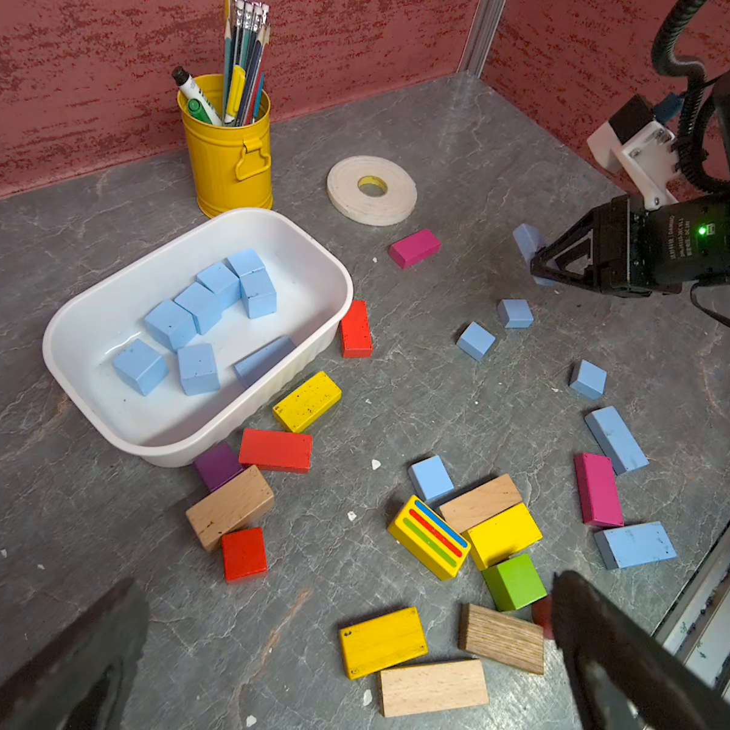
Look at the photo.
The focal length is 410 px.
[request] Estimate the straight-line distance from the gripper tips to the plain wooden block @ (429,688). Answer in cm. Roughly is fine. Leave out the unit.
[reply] 25
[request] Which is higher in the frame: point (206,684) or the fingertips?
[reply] The fingertips
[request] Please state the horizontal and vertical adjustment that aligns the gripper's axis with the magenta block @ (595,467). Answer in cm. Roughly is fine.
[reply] right by 23, then down by 17
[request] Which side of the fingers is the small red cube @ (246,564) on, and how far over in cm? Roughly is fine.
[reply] left by 7
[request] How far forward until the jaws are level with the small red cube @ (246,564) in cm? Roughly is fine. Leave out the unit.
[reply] 14
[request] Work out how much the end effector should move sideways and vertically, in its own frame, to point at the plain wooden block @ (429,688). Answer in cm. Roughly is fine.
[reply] right by 6, then down by 23
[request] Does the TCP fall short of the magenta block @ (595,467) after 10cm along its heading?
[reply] Yes
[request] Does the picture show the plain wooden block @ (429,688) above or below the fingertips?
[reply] Below
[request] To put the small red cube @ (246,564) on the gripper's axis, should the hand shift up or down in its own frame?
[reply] down
